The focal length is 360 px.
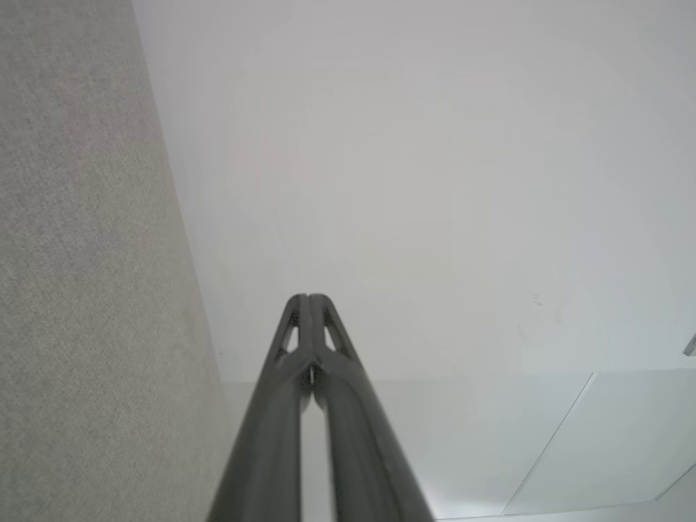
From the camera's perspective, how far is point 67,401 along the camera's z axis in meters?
0.190

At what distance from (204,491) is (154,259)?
0.322m

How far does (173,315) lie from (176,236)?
0.086 m

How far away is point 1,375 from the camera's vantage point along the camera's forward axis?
0.484ft

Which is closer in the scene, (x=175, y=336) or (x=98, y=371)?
(x=98, y=371)

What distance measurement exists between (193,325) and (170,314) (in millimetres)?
82

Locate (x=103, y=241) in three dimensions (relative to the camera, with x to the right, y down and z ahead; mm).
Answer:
(-167, -14, 226)

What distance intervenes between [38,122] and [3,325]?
0.353 ft

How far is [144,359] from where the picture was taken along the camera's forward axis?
0.931 feet

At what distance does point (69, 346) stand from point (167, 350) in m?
0.143

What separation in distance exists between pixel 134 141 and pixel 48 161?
0.362 feet

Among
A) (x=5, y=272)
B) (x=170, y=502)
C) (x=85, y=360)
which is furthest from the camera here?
(x=170, y=502)

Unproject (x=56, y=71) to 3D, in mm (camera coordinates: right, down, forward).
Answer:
(-169, -111, 184)

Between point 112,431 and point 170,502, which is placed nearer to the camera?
point 112,431

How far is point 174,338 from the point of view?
347 mm

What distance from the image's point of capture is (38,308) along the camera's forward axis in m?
0.169

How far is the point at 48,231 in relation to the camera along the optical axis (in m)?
0.177

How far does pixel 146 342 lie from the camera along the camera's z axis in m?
0.287

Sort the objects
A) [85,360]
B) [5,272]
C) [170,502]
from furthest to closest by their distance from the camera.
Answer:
[170,502] → [85,360] → [5,272]

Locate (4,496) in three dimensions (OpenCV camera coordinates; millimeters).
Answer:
(-163, 114, 150)

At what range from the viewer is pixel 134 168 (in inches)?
10.82

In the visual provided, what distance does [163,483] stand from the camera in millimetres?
319

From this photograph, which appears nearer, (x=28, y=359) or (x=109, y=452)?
(x=28, y=359)
